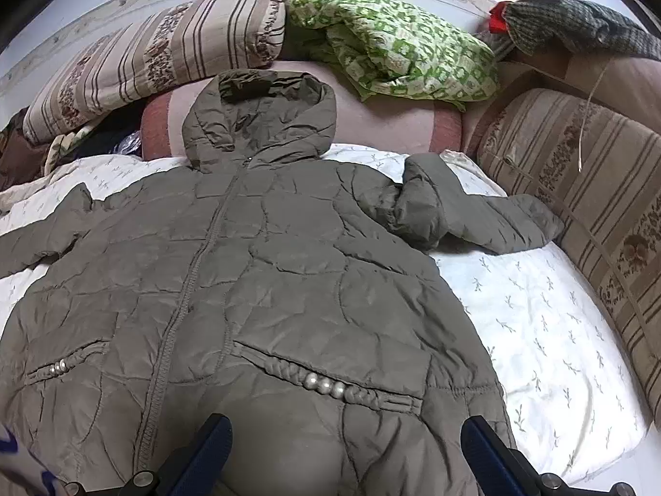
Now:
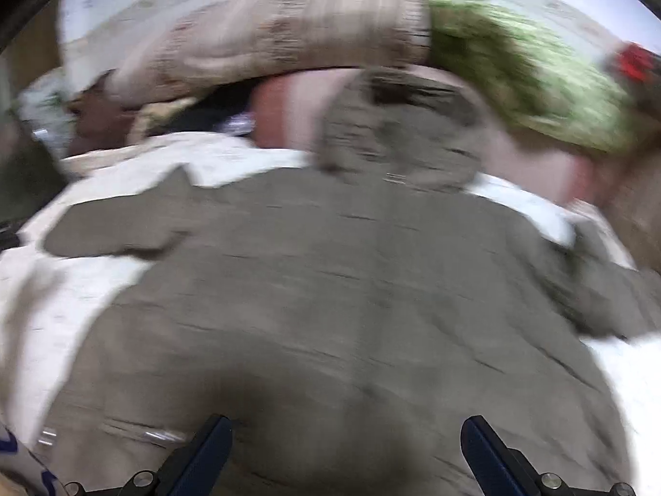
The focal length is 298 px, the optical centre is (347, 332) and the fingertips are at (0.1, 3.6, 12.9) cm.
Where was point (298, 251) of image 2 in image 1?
[158, 229]
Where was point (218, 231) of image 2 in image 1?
[104, 228]
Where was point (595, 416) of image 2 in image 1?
[422, 303]
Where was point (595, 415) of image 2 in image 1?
[421, 302]
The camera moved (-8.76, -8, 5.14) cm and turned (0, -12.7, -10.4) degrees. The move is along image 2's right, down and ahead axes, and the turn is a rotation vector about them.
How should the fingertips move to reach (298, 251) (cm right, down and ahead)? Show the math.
In image 1: (158, 229)
Lens distortion: too large to triangulate
Depth by eye ≈ 28.6 cm
Right of the camera ≈ -4.9 cm
Down from the camera ≈ -8.1 cm
Offset = (right, down, depth) − fingertips = (-4.9, -8.1, 28.6) − (0.1, 3.6, 12.9) = (-5.0, -11.7, 15.7) cm
Between the fingers? no
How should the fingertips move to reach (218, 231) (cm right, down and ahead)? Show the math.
In image 1: (104, 228)
Lens distortion: too large to triangulate
Depth by eye ≈ 29.6 cm
Right of the camera ≈ -14.4 cm
Down from the camera ≈ -11.2 cm
Offset = (right, down, depth) − fingertips = (-14.4, -11.2, 29.6) − (0.1, 3.6, 12.9) = (-14.5, -14.8, 16.7) cm
Between the fingers? no
